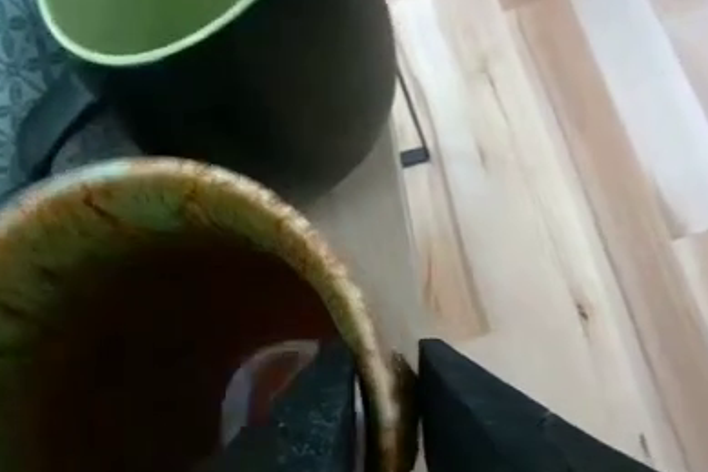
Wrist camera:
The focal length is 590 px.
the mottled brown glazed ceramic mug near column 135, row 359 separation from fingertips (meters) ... 0.08
